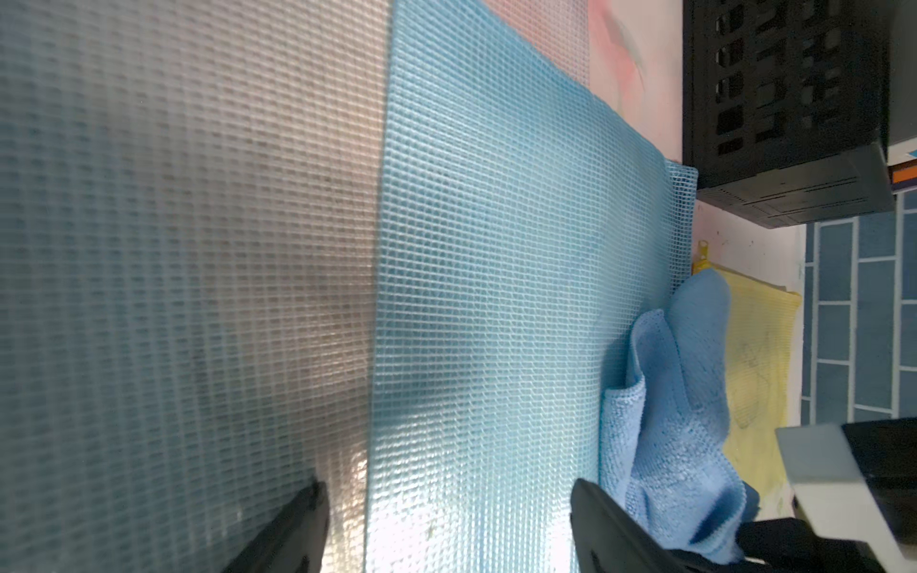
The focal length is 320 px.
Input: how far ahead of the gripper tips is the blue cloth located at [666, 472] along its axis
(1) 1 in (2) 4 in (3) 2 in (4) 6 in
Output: (3)
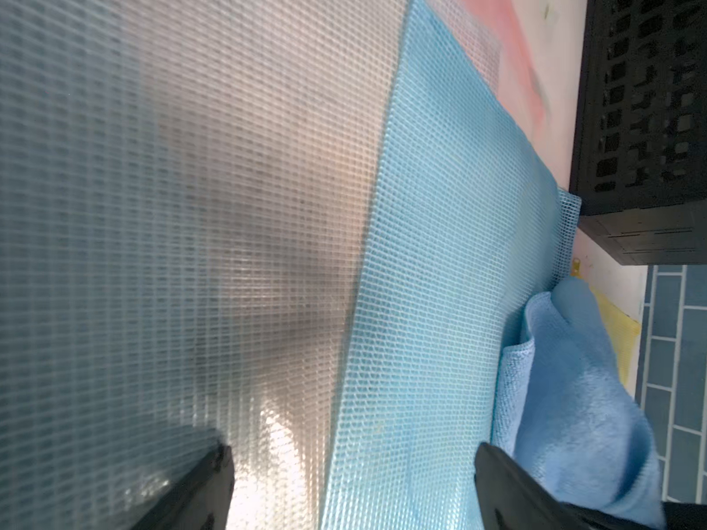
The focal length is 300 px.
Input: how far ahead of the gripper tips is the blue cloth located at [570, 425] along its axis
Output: 2 in
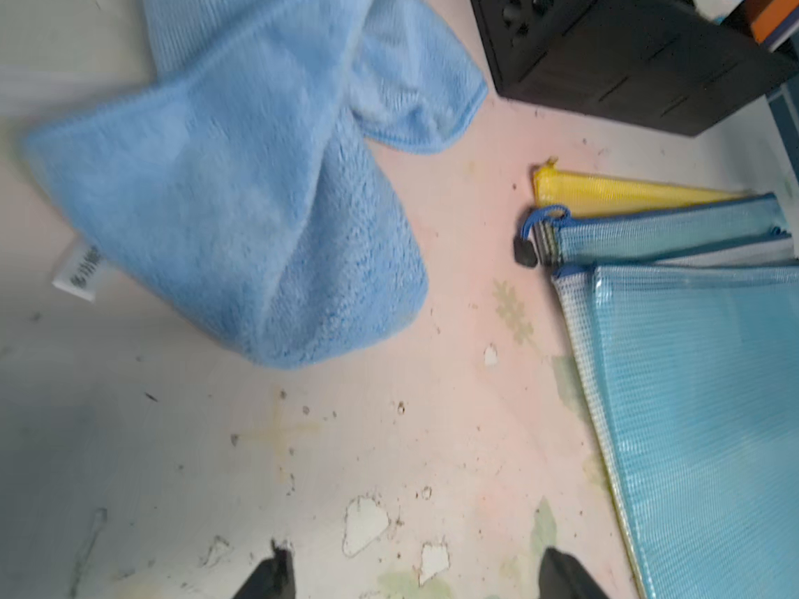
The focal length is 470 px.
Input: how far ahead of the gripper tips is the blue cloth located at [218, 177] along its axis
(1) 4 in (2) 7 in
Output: (1)
